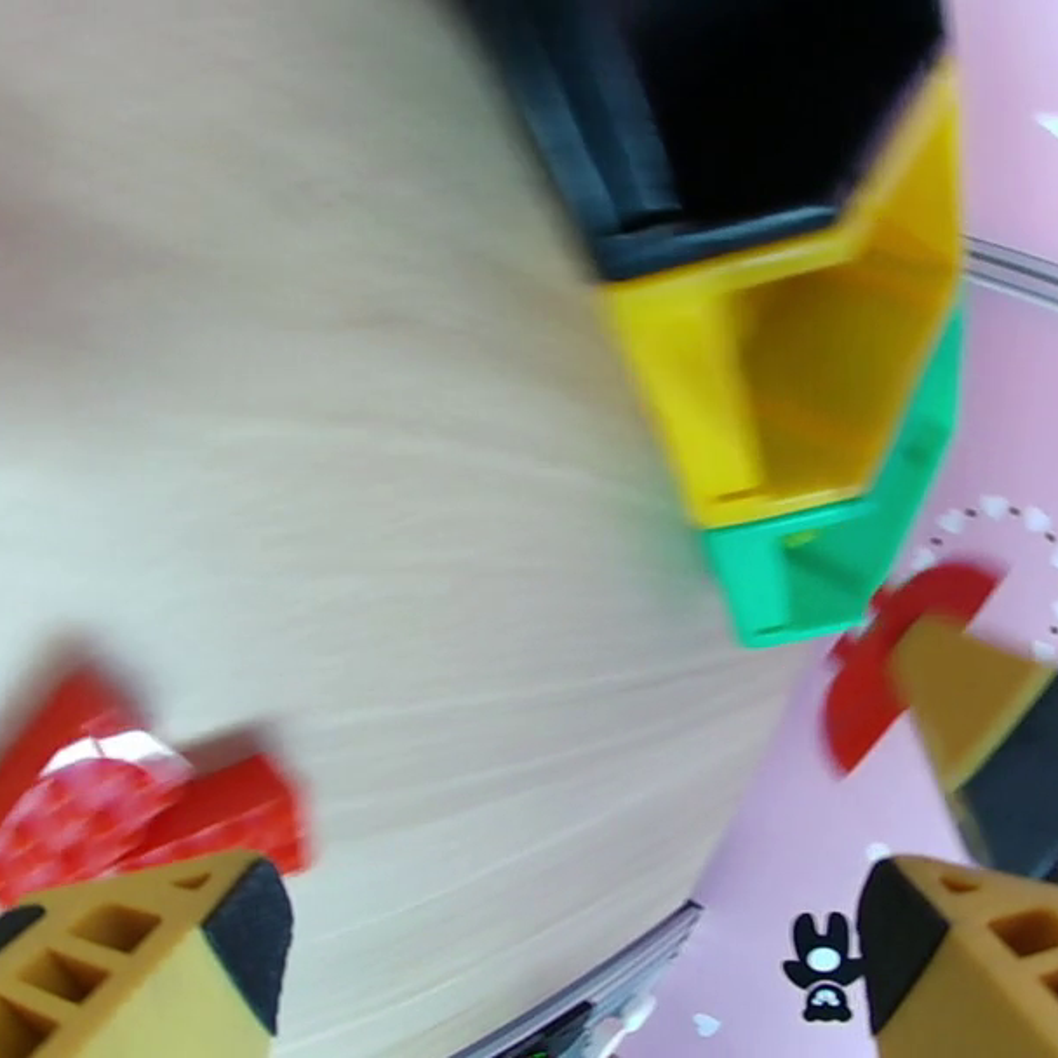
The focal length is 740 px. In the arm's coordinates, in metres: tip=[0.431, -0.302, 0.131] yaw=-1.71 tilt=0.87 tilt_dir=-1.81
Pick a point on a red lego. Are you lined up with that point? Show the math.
Red lego: pixel (72, 799)
Going straight down, the gripper lands at: (191, 577)
Gap right in the image: about -0.053 m
Gap up in the image: about -0.026 m
Image right, in the arm's axes = (cos(yaw), sin(yaw)) = (cos(-1.71), sin(-1.71)) = (-0.139, -0.990)
Image up, in the arm's axes = (-sin(yaw), cos(yaw)) = (0.990, -0.139)
Move = gap right * image right + gap up * image up = -0.053 * (-0.139, -0.990) + (-0.026) * (0.990, -0.139) = (-0.018, 0.056) m
New position = tip + move = (0.431, -0.302) + (-0.018, 0.056) = (0.413, -0.246) m
Distance to move = sqrt((-0.018)^2 + 0.056^2) = 0.059 m
Lined up (within 0.02 m)? 0.059 >= 0.02, so no
